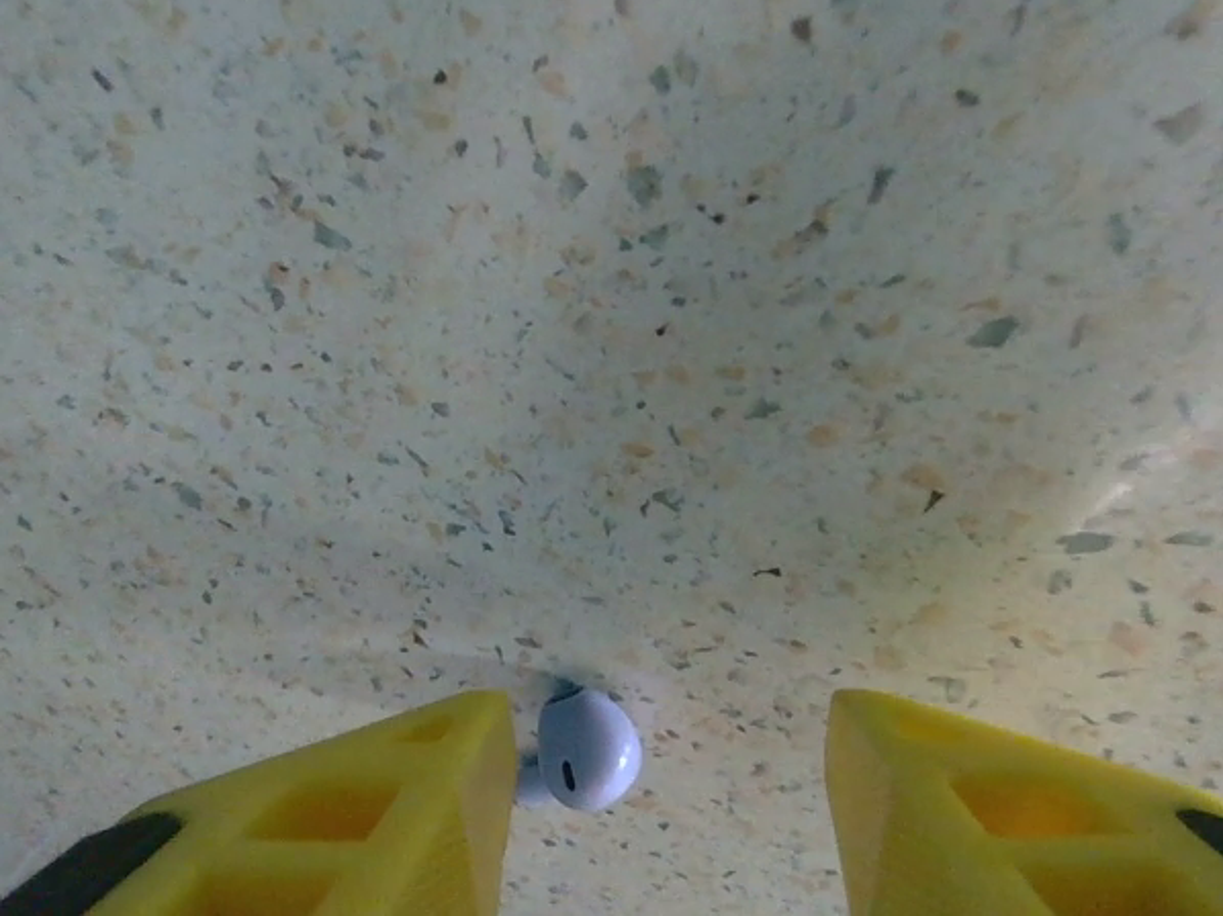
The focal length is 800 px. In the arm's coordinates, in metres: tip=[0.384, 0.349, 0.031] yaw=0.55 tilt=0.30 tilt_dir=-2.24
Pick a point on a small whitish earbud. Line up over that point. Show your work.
Small whitish earbud: at (587, 745)
Where the gripper would land: (700, 637)
Offset right in the image ≈ -0.014 m
Offset up in the image ≈ -0.016 m
Image right, in the arm's axes = (cos(yaw), sin(yaw)) = (cos(0.55), sin(0.55)) = (0.853, 0.523)
Image up, in the arm's axes = (-sin(yaw), cos(yaw)) = (-0.523, 0.853)
Move = offset right × image right + offset up × image up = -0.014 × (0.853, 0.523) + (-0.016) × (-0.523, 0.853) = (-0.004, -0.021) m
Target = tip + move = (0.384, 0.349) + (-0.004, -0.021) = (0.380, 0.328) m
Length of the move = √((-0.004)² + (-0.021)²) = 0.021 m
Lined up before the move (within 0.02 m)? 0.021 ≥ 0.02, so no
